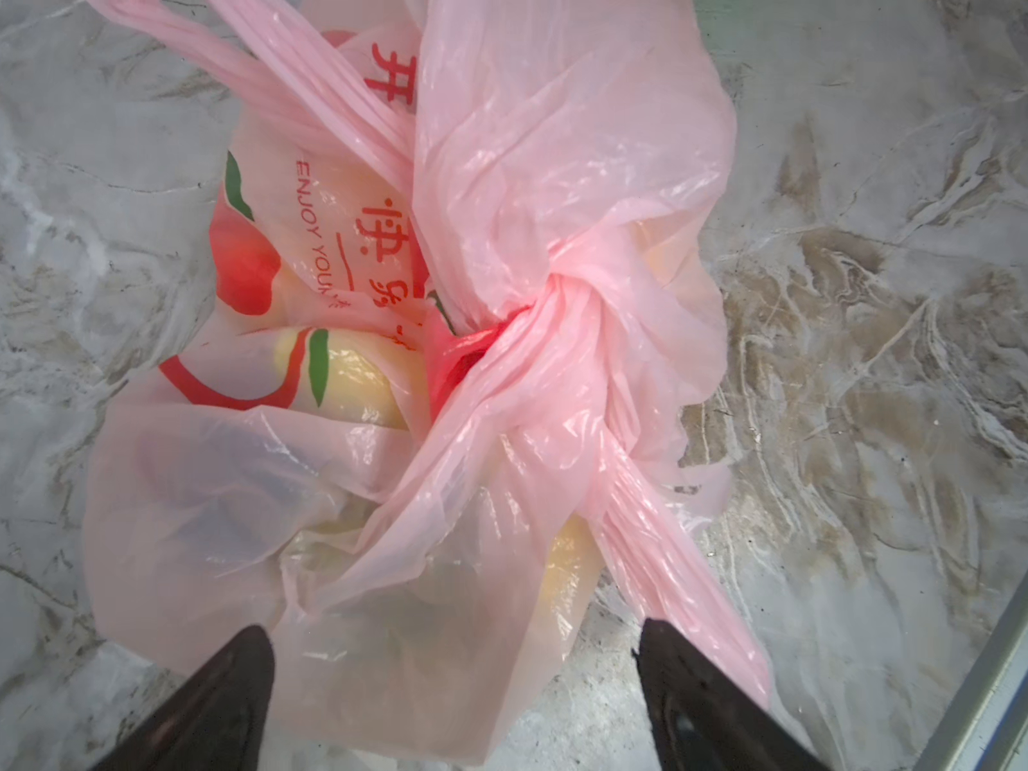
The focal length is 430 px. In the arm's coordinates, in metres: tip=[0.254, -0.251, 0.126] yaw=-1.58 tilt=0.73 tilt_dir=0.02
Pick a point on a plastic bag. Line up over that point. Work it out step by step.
Plastic bag: at (364, 477)
Going straight down, the gripper lands at: (459, 586)
Offset right in the picture ≈ -0.026 m
Offset up in the picture ≈ 0.039 m
Picture right, in the arm's axes = (cos(yaw), sin(yaw)) = (cos(-1.58), sin(-1.58)) = (-0.009, -1.000)
Picture up, in the arm's axes = (-sin(yaw), cos(yaw)) = (1.000, -0.009)
Move = offset right × picture right + offset up × picture up = -0.026 × (-0.009, -1.000) + 0.039 × (1.000, -0.009) = (0.039, 0.026) m
Target = tip + move = (0.254, -0.251) + (0.039, 0.026) = (0.293, -0.225) m
Length of the move = √(0.039² + 0.026²) = 0.047 m
Lined up to begin with (within 0.02 m)? 0.047 ≥ 0.02, so no
